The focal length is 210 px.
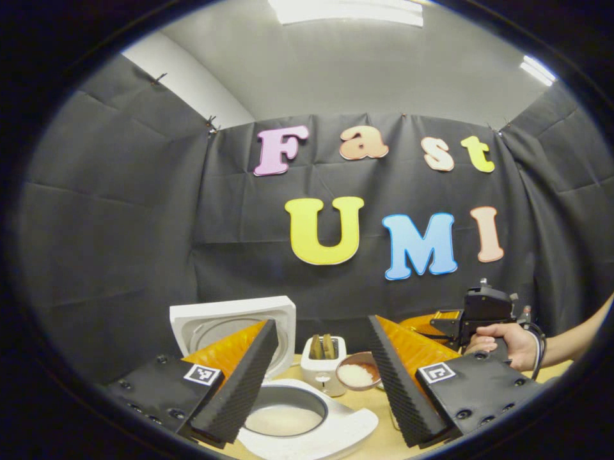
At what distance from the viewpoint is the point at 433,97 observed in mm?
1594

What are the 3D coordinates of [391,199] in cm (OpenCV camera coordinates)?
(39.4, -16.3, 88.6)

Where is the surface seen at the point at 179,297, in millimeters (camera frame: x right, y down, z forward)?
(-611, 358, 785)

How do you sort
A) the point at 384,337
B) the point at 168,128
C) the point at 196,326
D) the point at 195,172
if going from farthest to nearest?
the point at 195,172
the point at 168,128
the point at 196,326
the point at 384,337

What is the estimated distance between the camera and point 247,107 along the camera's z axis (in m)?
2.172

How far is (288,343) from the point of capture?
1.335 ft

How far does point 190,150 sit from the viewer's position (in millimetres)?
943

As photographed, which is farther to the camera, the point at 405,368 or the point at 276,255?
the point at 276,255

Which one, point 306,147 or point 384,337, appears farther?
point 306,147

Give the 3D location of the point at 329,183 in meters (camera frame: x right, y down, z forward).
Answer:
(0.105, -0.260, 0.964)

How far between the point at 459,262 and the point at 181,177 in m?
1.467

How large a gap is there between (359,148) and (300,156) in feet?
1.023

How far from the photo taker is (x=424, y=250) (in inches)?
32.20

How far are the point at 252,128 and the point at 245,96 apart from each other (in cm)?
150.3

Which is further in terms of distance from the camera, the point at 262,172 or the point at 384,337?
the point at 262,172

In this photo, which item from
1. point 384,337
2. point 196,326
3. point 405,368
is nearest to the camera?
point 405,368

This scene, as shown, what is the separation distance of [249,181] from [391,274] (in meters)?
0.875

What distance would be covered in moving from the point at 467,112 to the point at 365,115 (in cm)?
204.9

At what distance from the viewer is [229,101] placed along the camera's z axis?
183.0 centimetres

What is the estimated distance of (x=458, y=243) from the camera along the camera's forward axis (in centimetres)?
77.7

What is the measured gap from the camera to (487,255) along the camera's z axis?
27.29 inches

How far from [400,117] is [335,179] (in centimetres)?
65.1

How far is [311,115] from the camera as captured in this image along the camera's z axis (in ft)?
3.550
